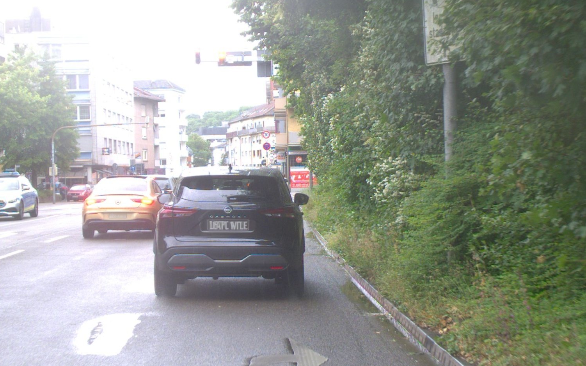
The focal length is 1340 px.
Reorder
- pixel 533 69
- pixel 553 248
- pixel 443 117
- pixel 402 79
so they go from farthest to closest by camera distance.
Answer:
pixel 443 117, pixel 402 79, pixel 553 248, pixel 533 69

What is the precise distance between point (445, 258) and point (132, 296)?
4780 mm

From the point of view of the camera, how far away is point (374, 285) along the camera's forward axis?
57.2ft

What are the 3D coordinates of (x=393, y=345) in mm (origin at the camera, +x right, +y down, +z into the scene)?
(897, 1446, 11992)

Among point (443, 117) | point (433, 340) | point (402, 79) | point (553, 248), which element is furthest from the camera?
point (443, 117)

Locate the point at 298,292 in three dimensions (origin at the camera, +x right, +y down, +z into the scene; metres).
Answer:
(0.06, 1.23, 15.07)

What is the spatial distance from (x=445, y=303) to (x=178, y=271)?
3.78 m

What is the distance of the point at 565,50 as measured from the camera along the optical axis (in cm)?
733

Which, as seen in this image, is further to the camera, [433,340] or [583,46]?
[433,340]

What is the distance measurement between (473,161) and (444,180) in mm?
685

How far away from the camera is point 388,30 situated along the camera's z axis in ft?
45.3

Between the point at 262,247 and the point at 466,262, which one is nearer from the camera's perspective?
the point at 466,262

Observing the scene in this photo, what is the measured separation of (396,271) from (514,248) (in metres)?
2.85

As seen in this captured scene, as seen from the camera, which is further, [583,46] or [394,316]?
[394,316]

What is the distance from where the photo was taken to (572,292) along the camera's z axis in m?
9.59

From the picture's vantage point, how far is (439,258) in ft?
43.0

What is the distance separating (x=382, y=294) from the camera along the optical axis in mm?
16221

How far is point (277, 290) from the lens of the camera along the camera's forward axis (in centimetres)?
1522

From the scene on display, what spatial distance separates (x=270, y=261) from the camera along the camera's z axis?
15.2 meters

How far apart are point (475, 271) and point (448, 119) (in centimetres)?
365

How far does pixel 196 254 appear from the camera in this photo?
15193 mm

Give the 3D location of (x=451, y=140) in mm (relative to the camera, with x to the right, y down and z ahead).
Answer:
(1693, -451, 14309)

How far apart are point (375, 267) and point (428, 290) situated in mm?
4982
